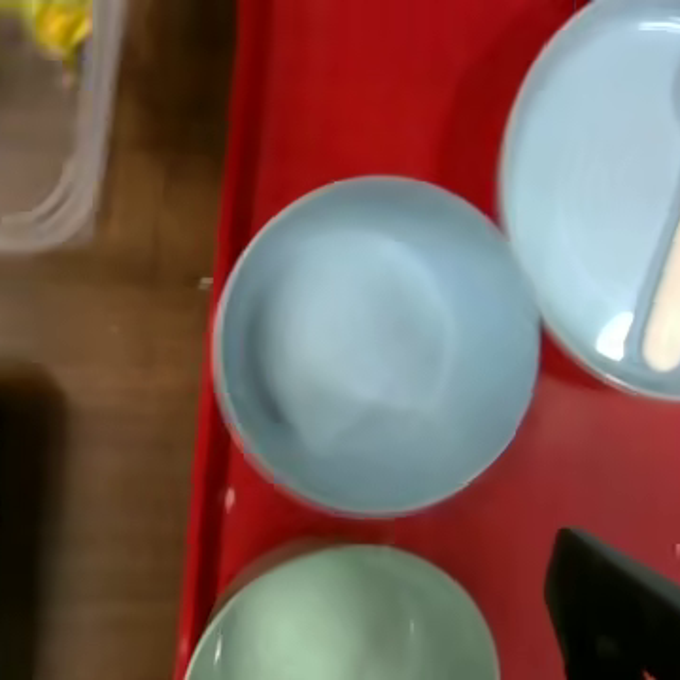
How deep is the light blue bowl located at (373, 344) relative to the fingertips, in the gripper's pointing direction? Round it. Answer: 7 in
Which side would I find the light blue bowl on relative to my fingers, left or right? Answer: right
